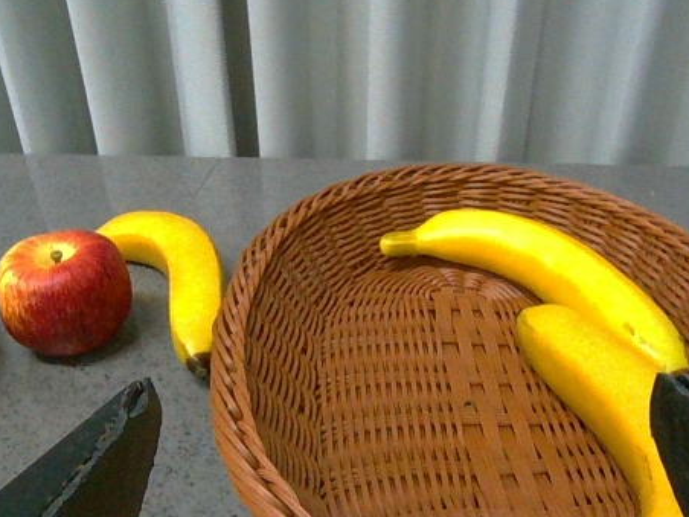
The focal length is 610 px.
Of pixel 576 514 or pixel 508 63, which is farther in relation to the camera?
pixel 508 63

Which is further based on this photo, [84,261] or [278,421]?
[84,261]

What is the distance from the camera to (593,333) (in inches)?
11.84

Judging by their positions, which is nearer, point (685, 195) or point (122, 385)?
point (122, 385)

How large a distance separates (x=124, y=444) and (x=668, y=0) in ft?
2.081

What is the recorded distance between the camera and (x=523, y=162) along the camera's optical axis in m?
0.657

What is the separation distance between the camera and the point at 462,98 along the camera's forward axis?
0.640 meters

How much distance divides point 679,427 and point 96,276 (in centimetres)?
31.4

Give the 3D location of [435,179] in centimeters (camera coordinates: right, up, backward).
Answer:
(6.3, 5.5, -42.1)

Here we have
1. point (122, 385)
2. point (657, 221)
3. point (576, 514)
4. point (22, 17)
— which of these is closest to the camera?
point (576, 514)

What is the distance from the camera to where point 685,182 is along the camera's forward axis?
22.95 inches

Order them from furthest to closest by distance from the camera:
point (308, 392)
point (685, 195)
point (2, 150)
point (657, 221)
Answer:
point (2, 150)
point (685, 195)
point (657, 221)
point (308, 392)

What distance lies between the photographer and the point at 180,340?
32.8cm

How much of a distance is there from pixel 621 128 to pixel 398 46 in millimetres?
246

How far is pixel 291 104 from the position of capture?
630mm

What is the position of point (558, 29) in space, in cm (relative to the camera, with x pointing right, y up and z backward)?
(20.9, 22.4, -59.2)

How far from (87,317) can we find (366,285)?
16.8 cm

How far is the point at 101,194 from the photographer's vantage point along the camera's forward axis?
56.1cm

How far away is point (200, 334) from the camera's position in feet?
1.073

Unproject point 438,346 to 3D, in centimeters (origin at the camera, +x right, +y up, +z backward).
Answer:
(5.3, -5.0, -34.4)

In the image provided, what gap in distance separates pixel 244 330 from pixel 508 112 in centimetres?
44.3

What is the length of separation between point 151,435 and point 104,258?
0.282m

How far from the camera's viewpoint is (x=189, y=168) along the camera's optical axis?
2.006 ft
